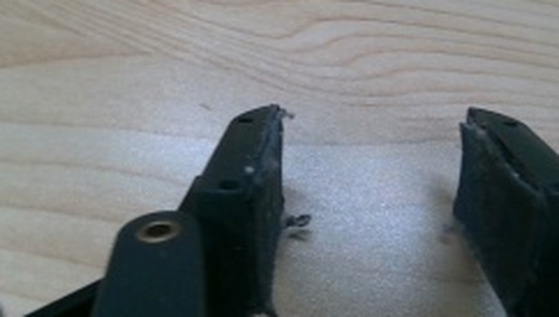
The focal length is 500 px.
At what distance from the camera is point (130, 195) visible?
4.48 inches

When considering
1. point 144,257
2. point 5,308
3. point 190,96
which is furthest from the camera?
point 190,96

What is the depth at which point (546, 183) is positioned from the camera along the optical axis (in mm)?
66

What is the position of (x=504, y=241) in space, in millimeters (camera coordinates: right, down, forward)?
(35, 13, 75)

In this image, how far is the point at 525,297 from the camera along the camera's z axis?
0.07 metres

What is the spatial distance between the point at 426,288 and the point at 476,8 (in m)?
0.08

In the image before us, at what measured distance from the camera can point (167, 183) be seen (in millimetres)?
115

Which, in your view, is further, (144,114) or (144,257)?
(144,114)

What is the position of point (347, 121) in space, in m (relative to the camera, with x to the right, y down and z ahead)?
(0.016, -0.009, 0.119)

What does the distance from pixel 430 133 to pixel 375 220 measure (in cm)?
2.6

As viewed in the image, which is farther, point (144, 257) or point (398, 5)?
point (398, 5)

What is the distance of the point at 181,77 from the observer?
0.13 meters

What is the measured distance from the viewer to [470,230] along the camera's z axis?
0.10 m

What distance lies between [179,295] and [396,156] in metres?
0.07

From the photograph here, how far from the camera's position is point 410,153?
0.11 m

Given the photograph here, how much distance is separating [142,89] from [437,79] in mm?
74

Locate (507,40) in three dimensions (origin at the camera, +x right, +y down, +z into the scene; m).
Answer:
(0.061, -0.031, 0.127)

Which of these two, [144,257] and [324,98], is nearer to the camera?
[144,257]

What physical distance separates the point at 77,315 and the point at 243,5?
0.310 ft

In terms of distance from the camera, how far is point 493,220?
0.08 metres

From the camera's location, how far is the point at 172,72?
0.13 m

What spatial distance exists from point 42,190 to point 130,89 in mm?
31

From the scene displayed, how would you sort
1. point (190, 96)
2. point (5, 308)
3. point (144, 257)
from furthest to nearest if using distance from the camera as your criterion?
point (190, 96) > point (5, 308) > point (144, 257)
